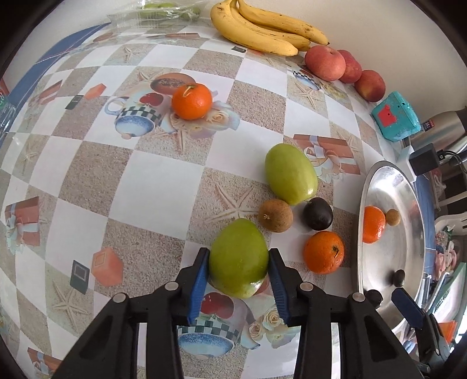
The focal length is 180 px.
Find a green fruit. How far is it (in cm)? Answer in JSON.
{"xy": [239, 257], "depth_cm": 10.1}
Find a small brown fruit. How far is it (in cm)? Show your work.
Pixel: (274, 215)
Opposite edges: (258, 209), (292, 221)
Span in the image = √((292 − 258)² + (221 − 209)²) = 36 px
Real span ≈ 2.7 cm
Distance from the camera = focal length × real span / span in the image = 180 × 2.7 / 36 = 13.5 cm
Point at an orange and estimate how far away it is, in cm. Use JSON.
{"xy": [323, 252], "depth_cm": 12.2}
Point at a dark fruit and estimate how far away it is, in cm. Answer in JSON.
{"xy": [317, 215], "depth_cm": 13.7}
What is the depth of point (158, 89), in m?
0.15
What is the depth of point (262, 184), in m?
0.15
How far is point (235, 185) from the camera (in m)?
0.15
